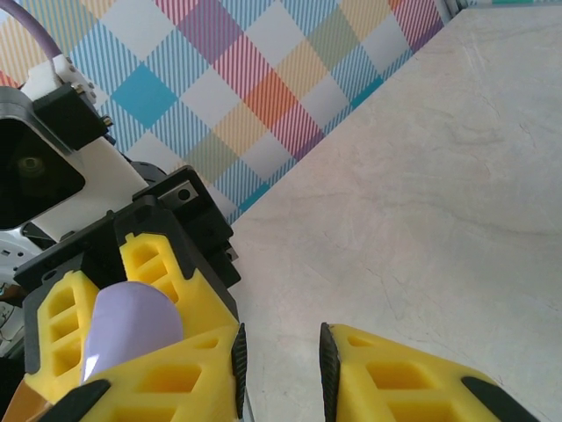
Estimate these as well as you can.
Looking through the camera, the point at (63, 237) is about 7 inches away.
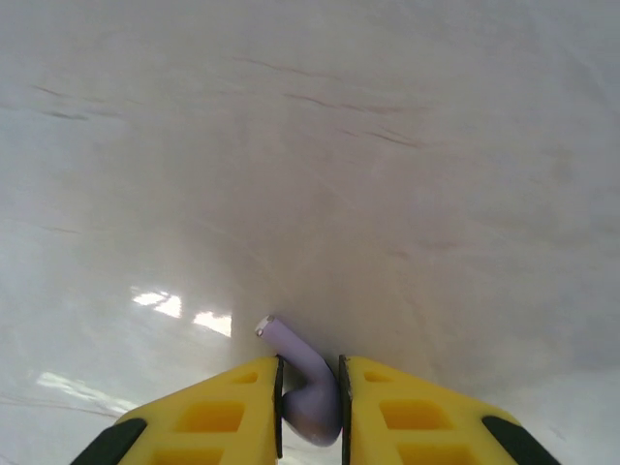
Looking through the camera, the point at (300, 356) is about 4 inches away.
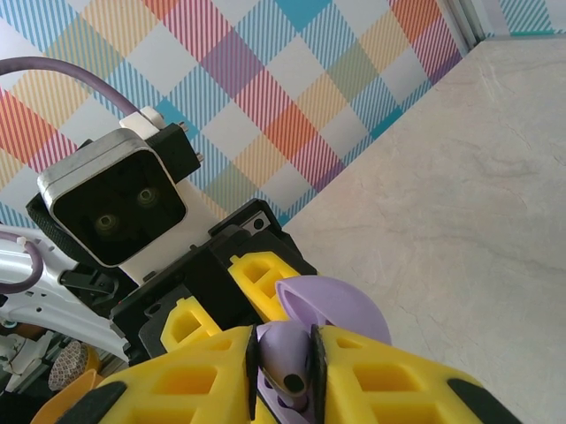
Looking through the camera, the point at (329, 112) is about 29 inches away.
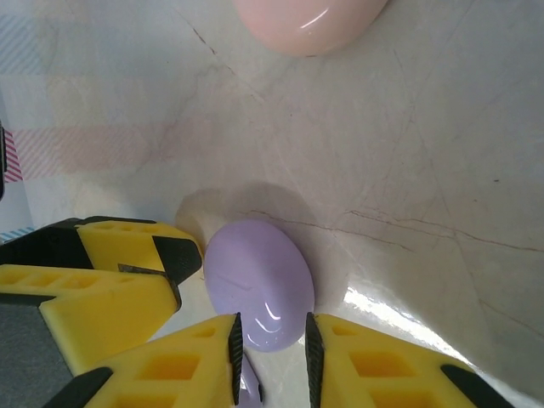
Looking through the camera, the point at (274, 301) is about 4 inches away.
